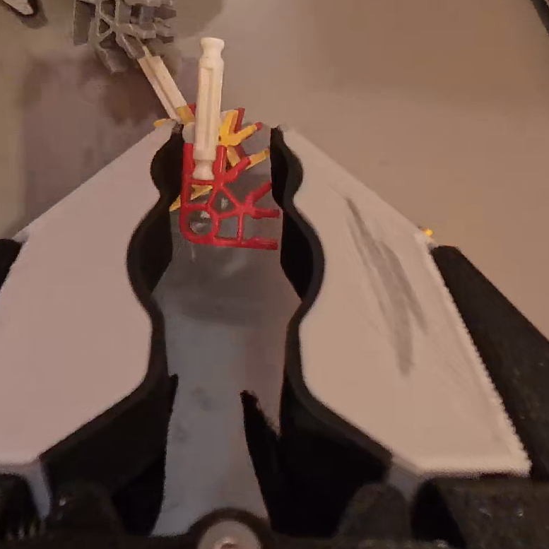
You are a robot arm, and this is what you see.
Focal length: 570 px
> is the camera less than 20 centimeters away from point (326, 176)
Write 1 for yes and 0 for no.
1
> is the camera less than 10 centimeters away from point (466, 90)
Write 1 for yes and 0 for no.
0
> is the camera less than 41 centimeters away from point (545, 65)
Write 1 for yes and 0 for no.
1
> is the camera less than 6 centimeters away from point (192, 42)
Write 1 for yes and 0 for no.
0
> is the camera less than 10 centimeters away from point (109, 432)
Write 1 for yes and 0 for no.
1
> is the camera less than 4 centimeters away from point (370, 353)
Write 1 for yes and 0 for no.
0
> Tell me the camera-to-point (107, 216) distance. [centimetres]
about 9.8 centimeters
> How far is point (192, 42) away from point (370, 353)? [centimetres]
about 11.9 centimeters
